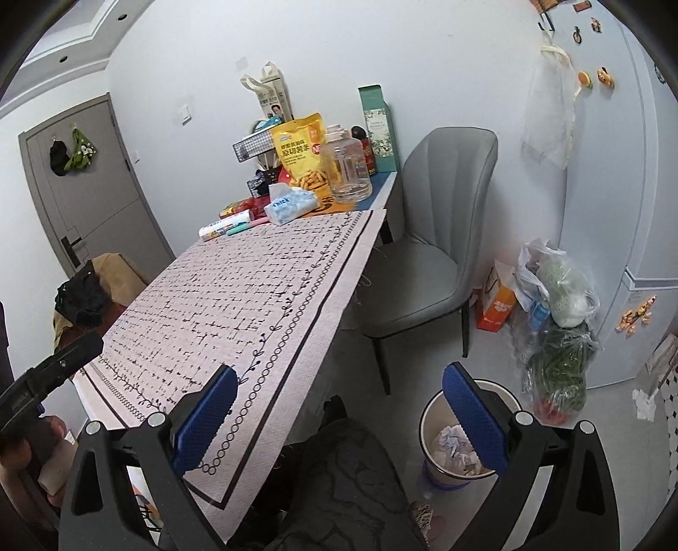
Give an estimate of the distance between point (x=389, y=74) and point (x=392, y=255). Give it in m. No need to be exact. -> 0.74 metres
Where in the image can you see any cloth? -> (x=237, y=305)
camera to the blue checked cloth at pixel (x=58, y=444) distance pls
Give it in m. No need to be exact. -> No blue checked cloth visible
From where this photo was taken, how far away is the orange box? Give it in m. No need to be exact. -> 0.99 metres
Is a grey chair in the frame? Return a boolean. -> True
